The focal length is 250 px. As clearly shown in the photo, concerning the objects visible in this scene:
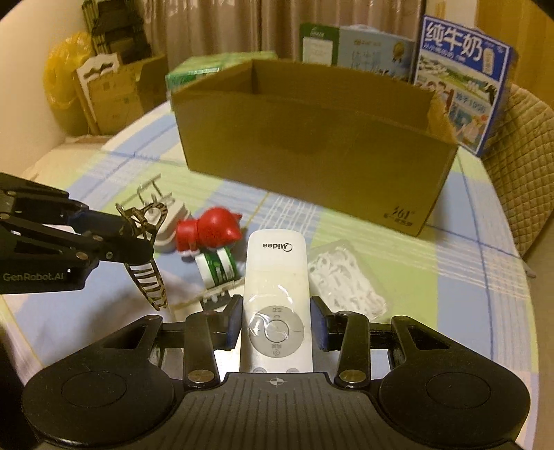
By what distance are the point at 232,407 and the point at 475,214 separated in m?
0.413

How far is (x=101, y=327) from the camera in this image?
201 millimetres

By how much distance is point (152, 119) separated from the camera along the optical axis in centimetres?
52.2

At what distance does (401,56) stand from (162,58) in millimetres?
1092

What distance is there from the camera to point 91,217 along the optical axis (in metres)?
0.151

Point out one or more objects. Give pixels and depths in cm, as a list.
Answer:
- white Midea remote (275, 283): 14.4 cm
- cardboard box (311, 145): 25.3 cm
- green-and-white roll (218, 265): 22.3 cm

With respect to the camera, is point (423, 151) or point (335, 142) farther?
point (335, 142)

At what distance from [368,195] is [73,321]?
1.141ft

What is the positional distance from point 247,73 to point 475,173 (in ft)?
1.542

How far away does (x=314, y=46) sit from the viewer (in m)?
0.418

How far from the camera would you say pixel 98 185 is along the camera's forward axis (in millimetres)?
357

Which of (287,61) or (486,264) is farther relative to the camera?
(287,61)

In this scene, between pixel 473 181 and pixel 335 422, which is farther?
pixel 473 181

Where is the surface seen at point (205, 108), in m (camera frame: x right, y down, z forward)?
(-0.084, -0.156, 0.270)

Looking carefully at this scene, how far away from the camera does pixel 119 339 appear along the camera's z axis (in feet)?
0.228

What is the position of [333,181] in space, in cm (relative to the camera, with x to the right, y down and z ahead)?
(6.2, -6.4, 27.5)

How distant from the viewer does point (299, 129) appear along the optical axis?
0.803ft

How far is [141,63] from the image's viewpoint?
2.932 feet
